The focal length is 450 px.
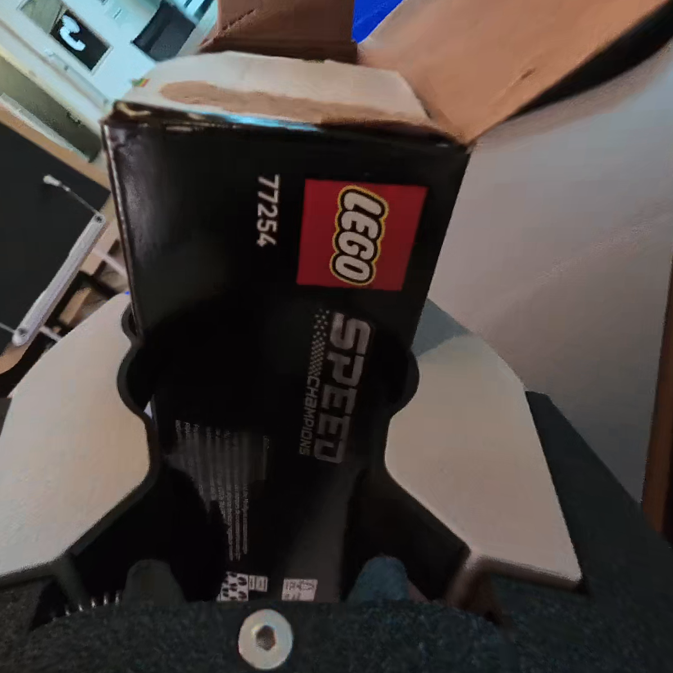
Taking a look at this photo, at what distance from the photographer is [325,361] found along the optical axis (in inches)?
3.68

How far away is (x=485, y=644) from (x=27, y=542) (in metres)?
0.059

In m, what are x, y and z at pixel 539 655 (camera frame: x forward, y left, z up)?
(0.056, -0.021, -0.036)

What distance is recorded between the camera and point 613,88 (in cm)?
34.4

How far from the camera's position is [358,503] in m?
0.122

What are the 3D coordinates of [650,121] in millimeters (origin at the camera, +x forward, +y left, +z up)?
(311, -185, 133)

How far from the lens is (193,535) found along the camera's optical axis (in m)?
0.123

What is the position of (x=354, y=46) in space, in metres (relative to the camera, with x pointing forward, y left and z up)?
(0.171, -0.004, 0.110)

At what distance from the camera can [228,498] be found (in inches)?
4.60

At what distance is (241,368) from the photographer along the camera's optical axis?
9.3 cm

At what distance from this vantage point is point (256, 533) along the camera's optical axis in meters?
0.125

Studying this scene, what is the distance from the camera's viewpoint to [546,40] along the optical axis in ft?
0.297

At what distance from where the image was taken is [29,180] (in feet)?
1.855
